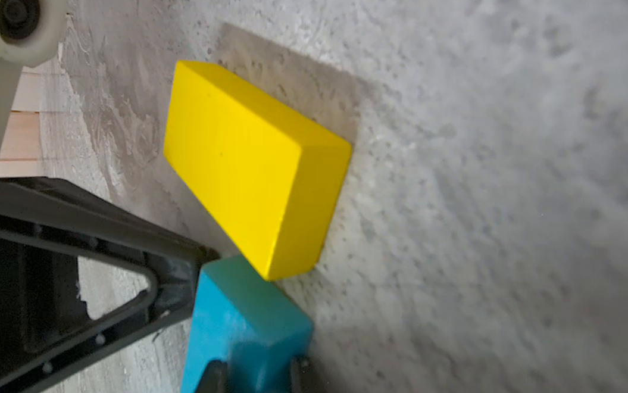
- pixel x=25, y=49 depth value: 11.4 centimetres
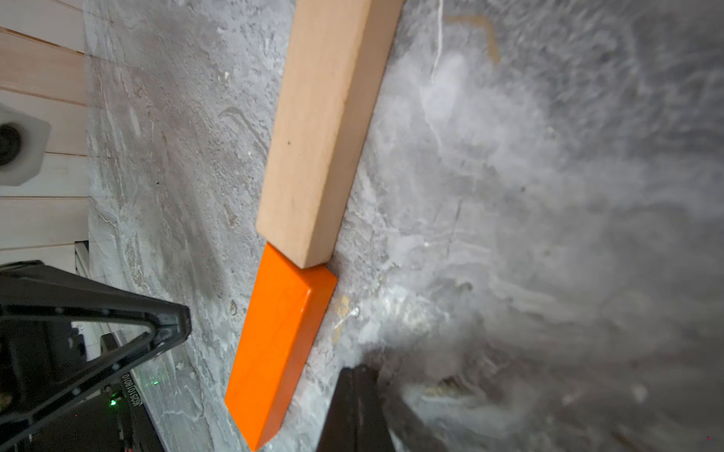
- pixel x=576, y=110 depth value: 5.8 centimetres
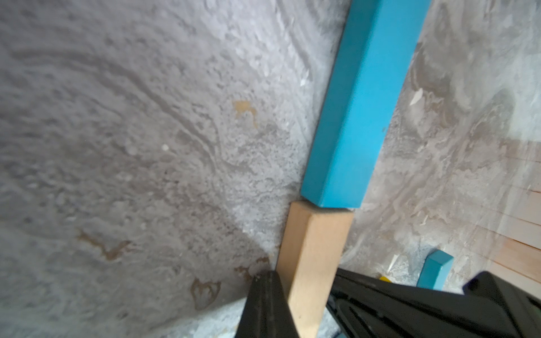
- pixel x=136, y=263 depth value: 6.5 centimetres
